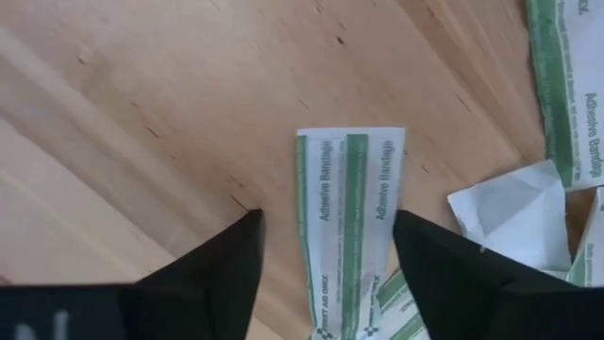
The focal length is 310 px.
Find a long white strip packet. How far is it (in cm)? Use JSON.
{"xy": [349, 157], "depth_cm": 9.6}
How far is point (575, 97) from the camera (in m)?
0.089
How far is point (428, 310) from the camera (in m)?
0.085
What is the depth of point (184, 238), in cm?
10.6
